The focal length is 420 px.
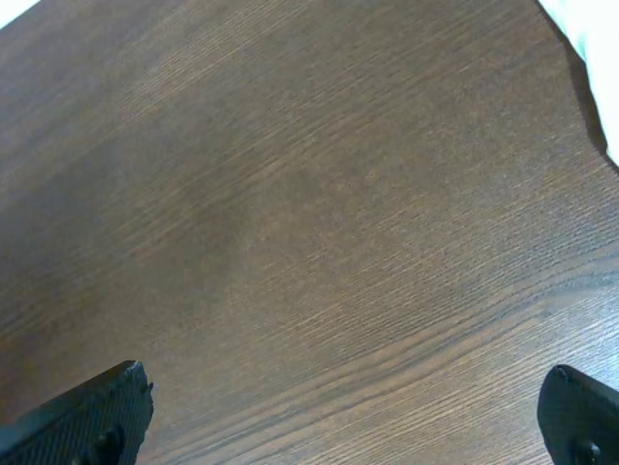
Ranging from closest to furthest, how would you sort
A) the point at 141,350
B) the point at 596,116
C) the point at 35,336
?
1. the point at 596,116
2. the point at 141,350
3. the point at 35,336

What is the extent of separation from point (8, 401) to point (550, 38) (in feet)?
1.62

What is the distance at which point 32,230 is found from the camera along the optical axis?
1.201 feet

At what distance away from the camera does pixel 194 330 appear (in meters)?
0.32

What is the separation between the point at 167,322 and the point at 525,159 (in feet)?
0.93

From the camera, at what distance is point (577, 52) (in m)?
0.26

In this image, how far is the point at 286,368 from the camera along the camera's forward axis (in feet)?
0.97

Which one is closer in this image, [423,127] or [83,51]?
[423,127]

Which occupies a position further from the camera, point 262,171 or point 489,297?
point 262,171

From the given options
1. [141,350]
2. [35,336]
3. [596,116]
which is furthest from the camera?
[35,336]

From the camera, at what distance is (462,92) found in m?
0.28

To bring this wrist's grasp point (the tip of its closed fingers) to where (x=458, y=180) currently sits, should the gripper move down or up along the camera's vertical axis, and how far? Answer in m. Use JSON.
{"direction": "up", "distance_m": 0.070}

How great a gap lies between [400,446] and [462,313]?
0.318 ft

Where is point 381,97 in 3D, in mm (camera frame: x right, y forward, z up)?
(52, 297, 97)

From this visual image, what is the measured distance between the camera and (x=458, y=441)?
0.860ft

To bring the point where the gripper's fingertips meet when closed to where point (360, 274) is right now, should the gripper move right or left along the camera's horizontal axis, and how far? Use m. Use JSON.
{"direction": "right", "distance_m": 0.028}

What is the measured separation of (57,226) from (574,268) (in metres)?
0.39

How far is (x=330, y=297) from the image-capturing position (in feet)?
0.96

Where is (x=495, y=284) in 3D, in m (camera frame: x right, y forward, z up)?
(0.122, 0.264, -0.034)

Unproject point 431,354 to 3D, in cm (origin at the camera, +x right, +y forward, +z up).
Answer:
(8.1, 27.1, -8.1)

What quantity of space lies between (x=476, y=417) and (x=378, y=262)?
11.8cm

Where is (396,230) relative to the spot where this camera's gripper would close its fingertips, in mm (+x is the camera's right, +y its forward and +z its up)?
(53, 191, 36)

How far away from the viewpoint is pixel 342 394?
28.5 cm

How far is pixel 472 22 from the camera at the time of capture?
28.4cm

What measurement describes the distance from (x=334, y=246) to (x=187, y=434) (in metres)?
0.17

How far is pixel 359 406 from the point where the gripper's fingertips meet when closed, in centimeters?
20.6

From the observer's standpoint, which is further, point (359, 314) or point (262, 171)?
point (262, 171)
